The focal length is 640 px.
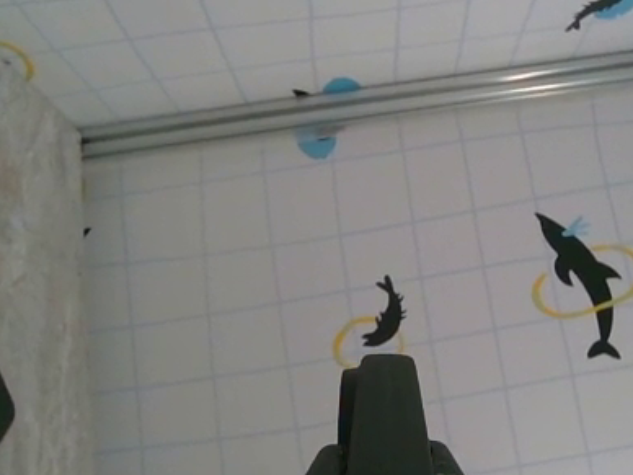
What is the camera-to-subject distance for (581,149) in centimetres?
76.4

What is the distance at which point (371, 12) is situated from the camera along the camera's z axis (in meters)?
0.640

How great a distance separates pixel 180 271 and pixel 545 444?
1.520ft

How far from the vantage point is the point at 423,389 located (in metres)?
0.711

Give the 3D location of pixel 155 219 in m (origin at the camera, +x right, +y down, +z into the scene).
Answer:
(-0.192, -0.021, 0.790)

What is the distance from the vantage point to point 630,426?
67.9cm

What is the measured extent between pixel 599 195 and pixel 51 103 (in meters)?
0.640

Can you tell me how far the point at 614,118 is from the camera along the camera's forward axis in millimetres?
770

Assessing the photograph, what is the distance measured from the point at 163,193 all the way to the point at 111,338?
0.598ft

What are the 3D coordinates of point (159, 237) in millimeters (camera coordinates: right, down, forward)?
(-187, 1, 784)

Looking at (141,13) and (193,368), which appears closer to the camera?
(141,13)

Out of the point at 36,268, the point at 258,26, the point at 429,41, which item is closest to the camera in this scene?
the point at 36,268

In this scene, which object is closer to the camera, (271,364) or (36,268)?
(36,268)

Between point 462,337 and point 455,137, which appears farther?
point 455,137

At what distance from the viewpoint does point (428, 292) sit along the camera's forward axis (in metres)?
0.738

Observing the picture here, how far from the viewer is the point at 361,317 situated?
2.420 feet

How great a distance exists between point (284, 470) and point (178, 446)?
0.122 m

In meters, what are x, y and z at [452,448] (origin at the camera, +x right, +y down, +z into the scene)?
(0.151, 0.233, 0.692)

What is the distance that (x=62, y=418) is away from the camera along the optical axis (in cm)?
60.7

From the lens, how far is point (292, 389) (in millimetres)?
724

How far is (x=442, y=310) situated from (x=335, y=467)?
667mm

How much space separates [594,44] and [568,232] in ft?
0.741

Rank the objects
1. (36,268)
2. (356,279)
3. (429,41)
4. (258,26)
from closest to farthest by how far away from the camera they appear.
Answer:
(36,268) → (258,26) → (429,41) → (356,279)
